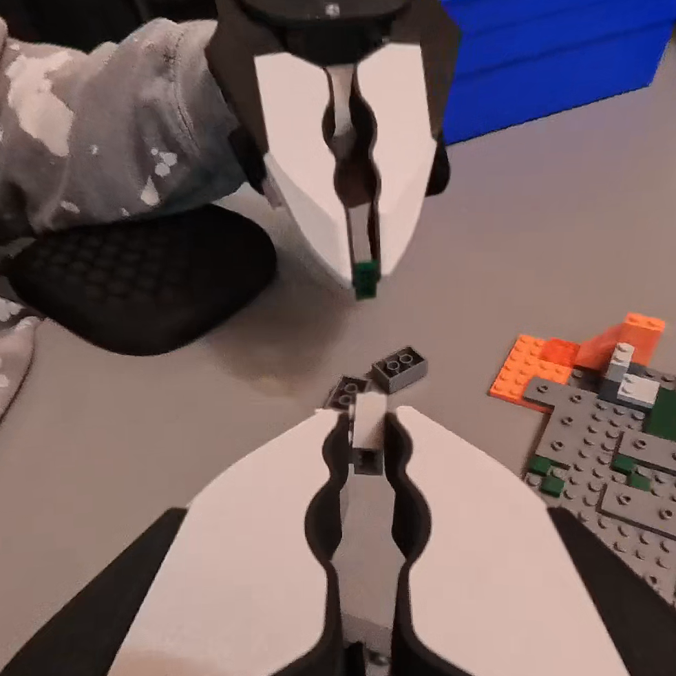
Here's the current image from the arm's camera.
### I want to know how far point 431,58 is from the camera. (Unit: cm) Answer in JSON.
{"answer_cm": 24.1}

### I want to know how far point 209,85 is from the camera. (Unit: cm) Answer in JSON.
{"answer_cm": 33.6}

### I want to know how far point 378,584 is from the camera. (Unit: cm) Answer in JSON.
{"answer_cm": 20.3}

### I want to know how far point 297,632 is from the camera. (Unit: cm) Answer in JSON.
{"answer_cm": 6.7}

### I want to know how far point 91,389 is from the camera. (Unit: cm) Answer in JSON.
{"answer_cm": 30.8}

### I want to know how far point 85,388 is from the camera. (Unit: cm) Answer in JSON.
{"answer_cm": 30.9}

